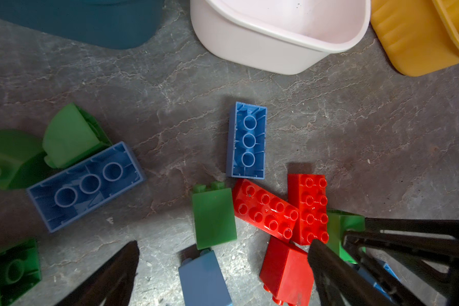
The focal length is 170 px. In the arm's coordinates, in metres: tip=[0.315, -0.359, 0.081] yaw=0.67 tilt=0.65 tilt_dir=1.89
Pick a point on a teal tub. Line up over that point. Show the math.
Teal tub: pixel (115, 23)
Going straight down, the gripper lands at: (209, 230)
Offset right in the image ≈ -0.069 m
Offset up in the image ≈ 0.136 m
Image right, in the arm's axes = (cos(yaw), sin(yaw)) = (cos(0.67), sin(0.67)) = (0.784, 0.621)
Image up, in the arm's axes = (-sin(yaw), cos(yaw)) = (-0.621, 0.784)
Move = offset right * image right + offset up * image up = -0.069 * (0.784, 0.621) + 0.136 * (-0.621, 0.784) = (-0.139, 0.064) m
Target = tip + move = (0.315, -0.359) + (-0.139, 0.064) = (0.176, -0.295) m
Distance to move = sqrt((-0.139)^2 + 0.064^2) = 0.153 m
Lined up to begin with (within 0.02 m)? 0.153 >= 0.02, so no
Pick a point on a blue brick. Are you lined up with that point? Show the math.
Blue brick: pixel (67, 195)
Going straight down, the gripper lands at: (209, 230)
Offset right in the image ≈ -0.100 m
Offset up in the image ≈ 0.027 m
Image right, in the arm's axes = (cos(yaw), sin(yaw)) = (cos(0.67), sin(0.67)) = (0.784, 0.621)
Image up, in the arm's axes = (-sin(yaw), cos(yaw)) = (-0.621, 0.784)
Move = offset right * image right + offset up * image up = -0.100 * (0.784, 0.621) + 0.027 * (-0.621, 0.784) = (-0.095, -0.041) m
Target = tip + move = (0.315, -0.359) + (-0.095, -0.041) = (0.220, -0.400) m
Distance to move = sqrt((-0.095)^2 + (-0.041)^2) = 0.103 m
Lined up (within 0.02 m)? 0.103 >= 0.02, so no
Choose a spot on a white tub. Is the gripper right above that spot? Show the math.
White tub: pixel (275, 35)
Going straight down, the gripper lands at: (209, 230)
Offset right in the image ≈ 0.040 m
Offset up in the image ≈ 0.130 m
Image right, in the arm's axes = (cos(yaw), sin(yaw)) = (cos(0.67), sin(0.67)) = (0.784, 0.621)
Image up, in the arm's axes = (-sin(yaw), cos(yaw)) = (-0.621, 0.784)
Move = offset right * image right + offset up * image up = 0.040 * (0.784, 0.621) + 0.130 * (-0.621, 0.784) = (-0.049, 0.127) m
Target = tip + move = (0.315, -0.359) + (-0.049, 0.127) = (0.266, -0.232) m
Distance to move = sqrt((-0.049)^2 + 0.127^2) = 0.136 m
Lined up (within 0.02 m)? 0.136 >= 0.02, so no
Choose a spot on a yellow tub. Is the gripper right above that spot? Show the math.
Yellow tub: pixel (422, 29)
Going straight down, the gripper lands at: (209, 230)
Offset right in the image ≈ 0.248 m
Offset up in the image ≈ 0.195 m
Image right, in the arm's axes = (cos(yaw), sin(yaw)) = (cos(0.67), sin(0.67)) = (0.784, 0.621)
Image up, in the arm's axes = (-sin(yaw), cos(yaw)) = (-0.621, 0.784)
Move = offset right * image right + offset up * image up = 0.248 * (0.784, 0.621) + 0.195 * (-0.621, 0.784) = (0.073, 0.307) m
Target = tip + move = (0.315, -0.359) + (0.073, 0.307) = (0.388, -0.052) m
Distance to move = sqrt(0.073^2 + 0.307^2) = 0.316 m
Lined up (within 0.02 m)? 0.316 >= 0.02, so no
